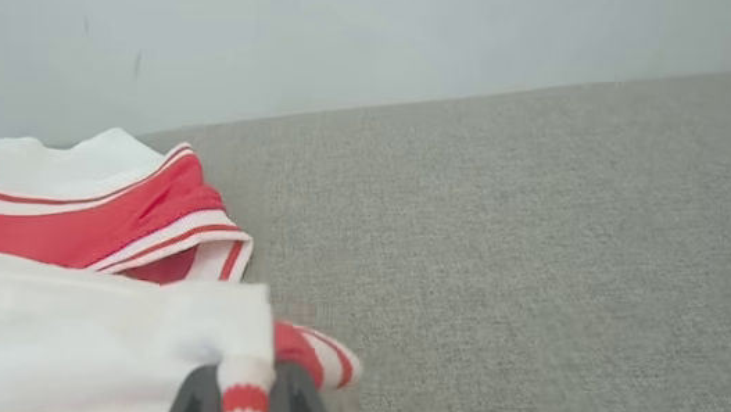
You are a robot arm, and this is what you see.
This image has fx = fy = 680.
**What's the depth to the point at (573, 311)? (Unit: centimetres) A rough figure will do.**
23 cm

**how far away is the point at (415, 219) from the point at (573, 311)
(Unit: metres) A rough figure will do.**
0.08 m

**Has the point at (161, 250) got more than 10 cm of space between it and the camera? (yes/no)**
Yes

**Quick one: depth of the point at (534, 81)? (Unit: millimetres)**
606 mm

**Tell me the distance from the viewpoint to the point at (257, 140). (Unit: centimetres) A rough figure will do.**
38 cm

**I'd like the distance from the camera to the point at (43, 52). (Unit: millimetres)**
569 mm

